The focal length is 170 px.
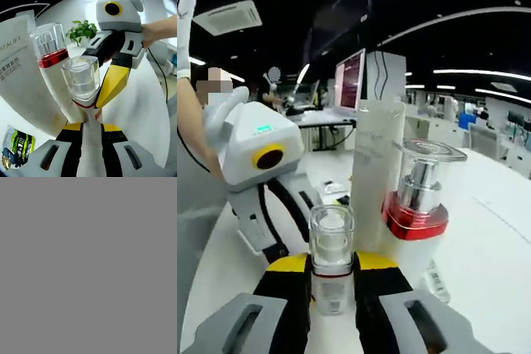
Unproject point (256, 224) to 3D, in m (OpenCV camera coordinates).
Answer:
(-0.088, 0.044, 0.136)

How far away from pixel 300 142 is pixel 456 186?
45.4 cm

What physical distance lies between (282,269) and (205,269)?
18.8cm

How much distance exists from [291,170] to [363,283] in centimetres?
13.0

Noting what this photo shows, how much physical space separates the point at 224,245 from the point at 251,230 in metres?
0.133

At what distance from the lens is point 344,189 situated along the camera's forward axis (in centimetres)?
38.6

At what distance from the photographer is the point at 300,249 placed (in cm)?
21.9

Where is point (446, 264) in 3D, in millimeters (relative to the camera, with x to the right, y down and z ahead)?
(135, 122, 201)

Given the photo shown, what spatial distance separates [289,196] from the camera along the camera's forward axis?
16.1 centimetres

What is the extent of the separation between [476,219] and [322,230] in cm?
34.7

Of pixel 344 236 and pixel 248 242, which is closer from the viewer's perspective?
pixel 344 236

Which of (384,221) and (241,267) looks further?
(241,267)

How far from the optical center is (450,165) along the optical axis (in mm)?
599

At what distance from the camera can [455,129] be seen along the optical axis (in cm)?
224.6

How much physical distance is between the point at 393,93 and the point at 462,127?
258.7 centimetres

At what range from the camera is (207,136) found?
96mm

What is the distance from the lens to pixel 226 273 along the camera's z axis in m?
0.153

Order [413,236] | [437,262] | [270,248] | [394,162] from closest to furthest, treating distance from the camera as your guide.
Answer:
[413,236], [394,162], [270,248], [437,262]

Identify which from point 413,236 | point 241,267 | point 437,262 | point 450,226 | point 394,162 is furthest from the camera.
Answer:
point 450,226

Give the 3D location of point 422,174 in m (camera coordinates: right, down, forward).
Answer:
(0.036, -0.001, 0.087)

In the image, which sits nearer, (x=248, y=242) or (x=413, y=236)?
(x=413, y=236)

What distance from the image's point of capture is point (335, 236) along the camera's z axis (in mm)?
93

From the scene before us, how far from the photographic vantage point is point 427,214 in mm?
89
